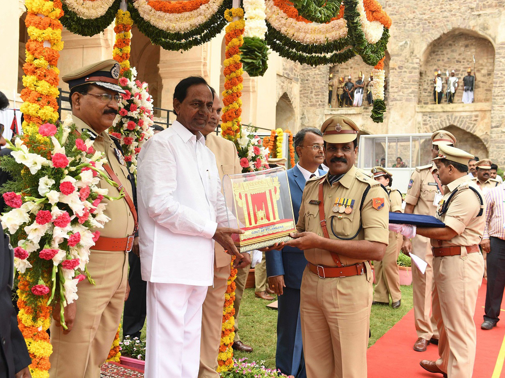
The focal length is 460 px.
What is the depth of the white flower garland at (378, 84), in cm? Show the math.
Edge pixels: (374, 68), (373, 100)
Actual span ≈ 38.1 cm
Span in pixels = √((374 - 373)² + (100 - 68)²) = 32 px
Distance from the camera = focal length × actual span / span in pixels = 460 × 38.1 / 32 = 547.7 cm
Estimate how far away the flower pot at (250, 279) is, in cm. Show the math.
Edge pixels: (251, 268), (252, 288)
Actual span ≈ 34.0 cm
Span in pixels = √((252 - 251)² + (288 - 268)²) = 20 px
Distance from the camera = focal length × actual span / span in pixels = 460 × 34.0 / 20 = 782.0 cm
